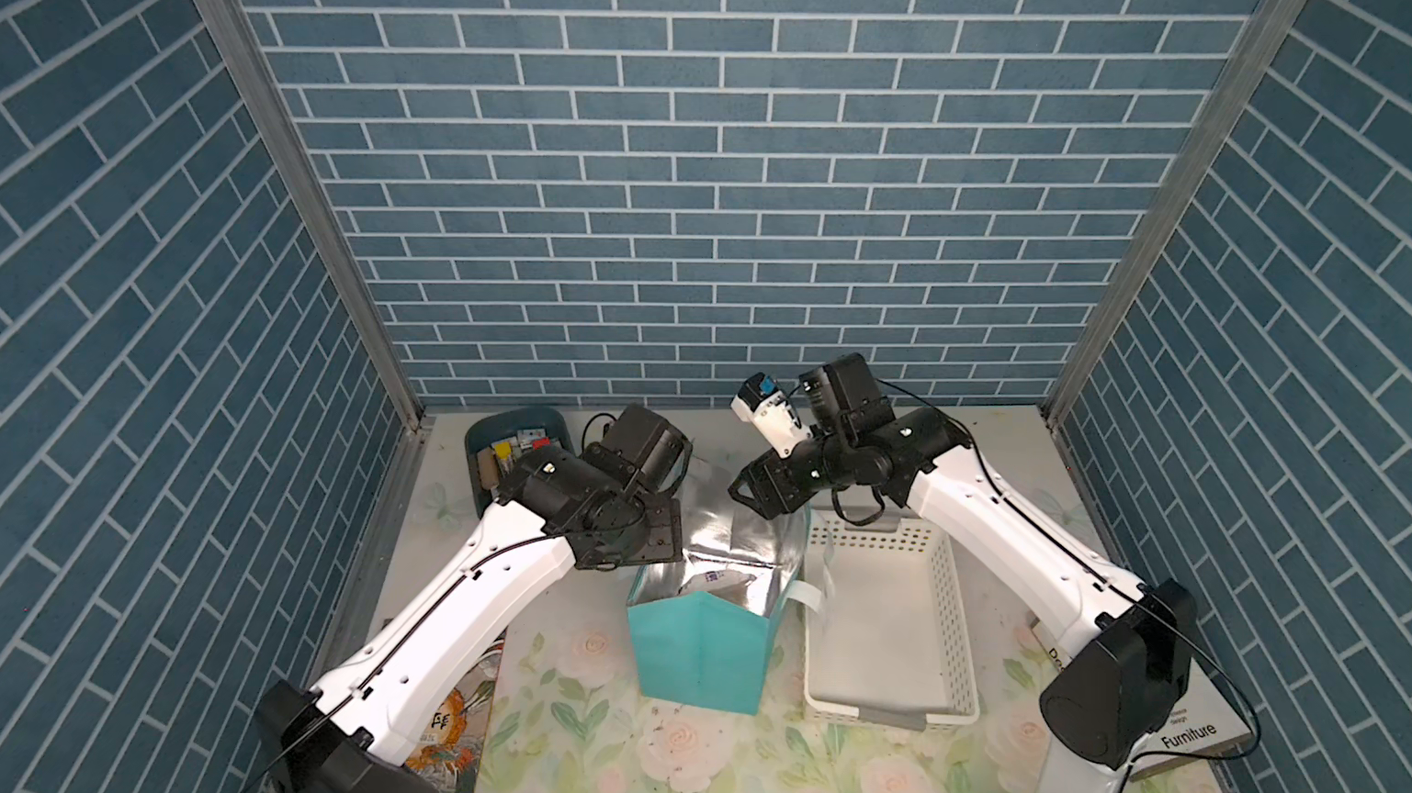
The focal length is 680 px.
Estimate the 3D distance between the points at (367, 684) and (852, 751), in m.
0.627
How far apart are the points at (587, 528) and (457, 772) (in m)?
0.512
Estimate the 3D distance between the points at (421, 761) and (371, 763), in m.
0.514
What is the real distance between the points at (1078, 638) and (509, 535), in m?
0.412
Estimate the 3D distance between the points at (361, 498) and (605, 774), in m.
0.616
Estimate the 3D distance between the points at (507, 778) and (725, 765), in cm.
26.9
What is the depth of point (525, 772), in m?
0.837
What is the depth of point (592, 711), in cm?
88.5
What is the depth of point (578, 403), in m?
1.274
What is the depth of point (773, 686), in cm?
90.3
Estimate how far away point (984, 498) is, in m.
0.546
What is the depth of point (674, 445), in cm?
59.4
